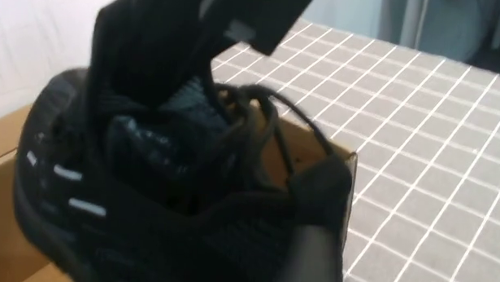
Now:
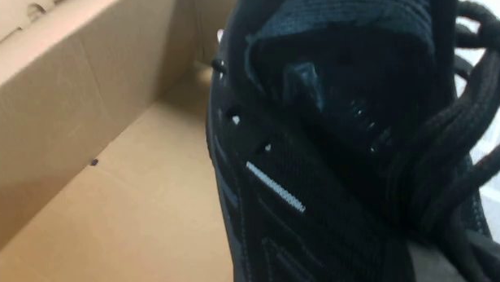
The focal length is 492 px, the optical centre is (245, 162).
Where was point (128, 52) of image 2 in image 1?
hidden
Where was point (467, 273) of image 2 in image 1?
on the gripper
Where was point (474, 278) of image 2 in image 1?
on the gripper
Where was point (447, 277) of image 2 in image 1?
on the gripper
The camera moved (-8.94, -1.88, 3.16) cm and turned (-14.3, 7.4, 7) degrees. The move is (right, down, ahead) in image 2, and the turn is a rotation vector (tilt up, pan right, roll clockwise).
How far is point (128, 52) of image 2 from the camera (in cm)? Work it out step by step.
Same point in image 1: hidden, so can't triangulate
Estimated depth: about 42.4 cm
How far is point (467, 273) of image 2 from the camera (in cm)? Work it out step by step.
Same point in image 1: it moves with the camera, so can't triangulate
Estimated depth: about 8.4 cm
